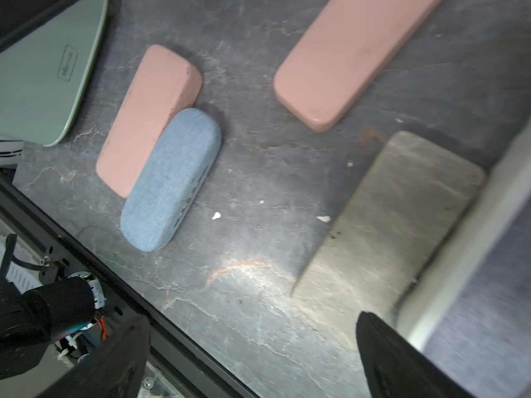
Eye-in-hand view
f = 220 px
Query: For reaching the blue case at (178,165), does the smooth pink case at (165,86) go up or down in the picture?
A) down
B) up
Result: A
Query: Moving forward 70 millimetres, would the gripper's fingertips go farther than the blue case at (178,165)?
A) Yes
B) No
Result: B
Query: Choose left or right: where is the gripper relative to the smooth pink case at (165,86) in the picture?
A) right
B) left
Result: A
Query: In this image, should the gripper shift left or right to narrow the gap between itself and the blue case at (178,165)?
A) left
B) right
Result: A
